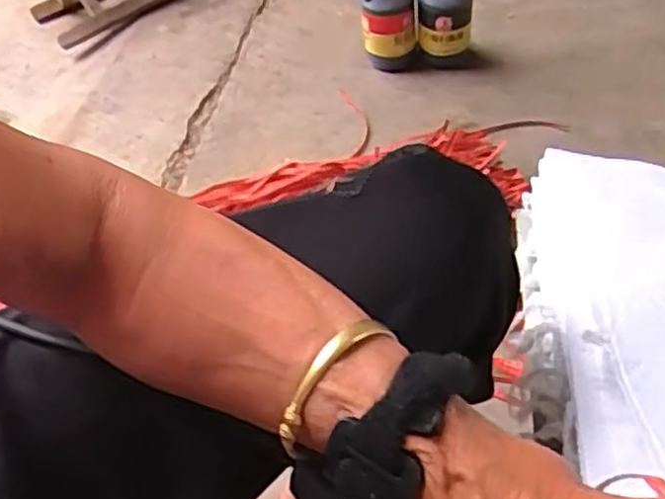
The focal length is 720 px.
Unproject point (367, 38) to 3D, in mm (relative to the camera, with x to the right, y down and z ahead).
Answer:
(53, -325, 1086)

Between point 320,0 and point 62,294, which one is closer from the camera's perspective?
point 62,294

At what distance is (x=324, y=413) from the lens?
253 millimetres

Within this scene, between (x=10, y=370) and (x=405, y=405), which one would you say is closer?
(x=405, y=405)

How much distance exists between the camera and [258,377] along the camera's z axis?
10.50 inches

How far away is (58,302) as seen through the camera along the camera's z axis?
29.3cm

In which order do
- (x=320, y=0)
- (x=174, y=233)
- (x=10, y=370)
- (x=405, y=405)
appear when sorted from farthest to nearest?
1. (x=320, y=0)
2. (x=10, y=370)
3. (x=174, y=233)
4. (x=405, y=405)

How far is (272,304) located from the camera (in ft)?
0.89

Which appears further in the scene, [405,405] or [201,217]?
[201,217]

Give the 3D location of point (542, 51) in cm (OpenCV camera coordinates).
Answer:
(30.6, -28.7, 101.1)

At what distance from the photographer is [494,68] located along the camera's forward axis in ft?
3.44

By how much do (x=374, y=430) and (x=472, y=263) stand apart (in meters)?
0.10

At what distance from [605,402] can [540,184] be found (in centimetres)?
17.4

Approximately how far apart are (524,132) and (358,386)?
0.79m

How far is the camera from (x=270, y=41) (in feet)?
4.02

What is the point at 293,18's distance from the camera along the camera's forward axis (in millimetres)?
1263

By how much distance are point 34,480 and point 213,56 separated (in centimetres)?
96.3

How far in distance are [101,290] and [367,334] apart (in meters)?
0.11

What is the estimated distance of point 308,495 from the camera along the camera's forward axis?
0.29 meters

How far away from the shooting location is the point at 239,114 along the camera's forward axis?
1.10 m

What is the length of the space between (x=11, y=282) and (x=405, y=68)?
2.888ft

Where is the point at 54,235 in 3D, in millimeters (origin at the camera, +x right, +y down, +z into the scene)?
(-104, -6, 278)

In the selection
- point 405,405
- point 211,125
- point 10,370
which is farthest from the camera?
point 211,125
